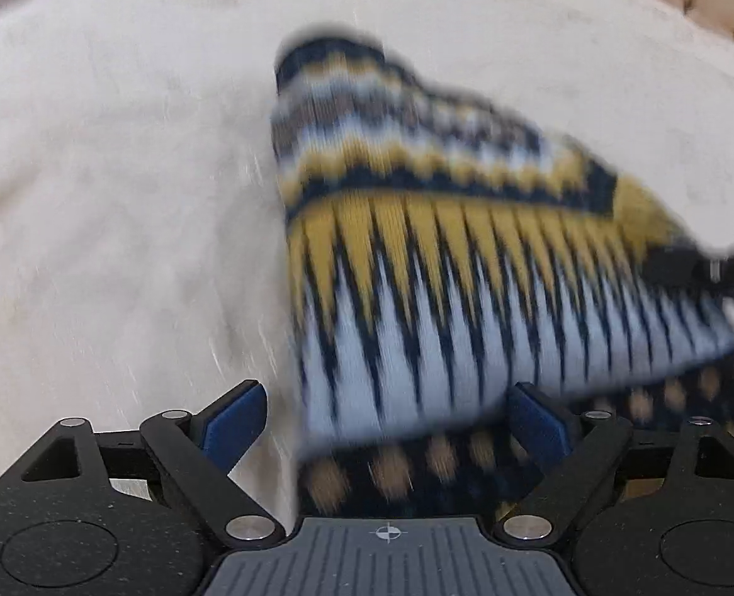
Give me the range from the camera to the point at (156, 285). Report lengths in cm. Digits only. Answer: 16.9
Distance from camera: which is greater, the point at (372, 359) or the point at (458, 89)? Answer: point at (458, 89)
For this image, determine the depth of the point at (140, 251). Report lengths in cm. Digits only. Answer: 17.7
Distance between the point at (248, 145) and the point at (156, 285) please
Report lengths in cm. Digits only. Answer: 9.6
